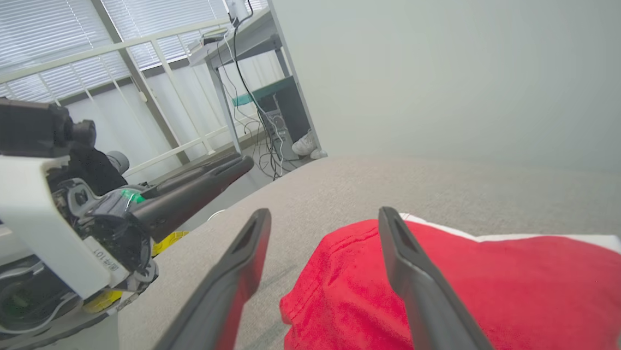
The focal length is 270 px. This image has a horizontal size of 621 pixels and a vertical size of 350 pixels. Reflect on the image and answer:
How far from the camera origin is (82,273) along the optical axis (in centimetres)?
14.7

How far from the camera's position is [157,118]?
2651 millimetres

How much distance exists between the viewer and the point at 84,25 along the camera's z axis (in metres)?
2.339

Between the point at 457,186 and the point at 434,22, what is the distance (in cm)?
39.5

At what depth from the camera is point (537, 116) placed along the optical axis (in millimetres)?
515

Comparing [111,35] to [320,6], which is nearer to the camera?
[320,6]

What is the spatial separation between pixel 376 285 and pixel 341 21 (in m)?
0.778

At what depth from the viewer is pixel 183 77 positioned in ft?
8.703

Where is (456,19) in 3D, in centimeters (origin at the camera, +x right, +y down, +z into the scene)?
(28.7, -30.6, 52.8)

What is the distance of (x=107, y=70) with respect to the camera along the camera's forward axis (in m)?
2.469

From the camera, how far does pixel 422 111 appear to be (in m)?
0.702

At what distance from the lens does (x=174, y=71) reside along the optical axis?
2.638 m

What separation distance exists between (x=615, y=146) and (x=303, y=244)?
1.897ft

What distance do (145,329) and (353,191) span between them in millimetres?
335

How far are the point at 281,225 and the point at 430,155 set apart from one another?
1.693 feet

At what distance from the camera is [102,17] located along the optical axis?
7.858 ft

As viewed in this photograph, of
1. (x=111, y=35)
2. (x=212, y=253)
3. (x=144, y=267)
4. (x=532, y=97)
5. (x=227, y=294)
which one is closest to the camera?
(x=227, y=294)

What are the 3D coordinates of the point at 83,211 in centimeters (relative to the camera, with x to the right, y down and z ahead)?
(-14.0, 2.3, 16.5)

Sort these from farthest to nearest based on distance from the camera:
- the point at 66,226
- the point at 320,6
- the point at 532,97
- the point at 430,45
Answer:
the point at 320,6, the point at 430,45, the point at 532,97, the point at 66,226

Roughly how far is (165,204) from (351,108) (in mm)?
778

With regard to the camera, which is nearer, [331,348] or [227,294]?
[227,294]

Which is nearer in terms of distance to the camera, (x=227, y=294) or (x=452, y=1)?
(x=227, y=294)

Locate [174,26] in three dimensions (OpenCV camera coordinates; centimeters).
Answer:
(-133.6, -145.8, 273.5)
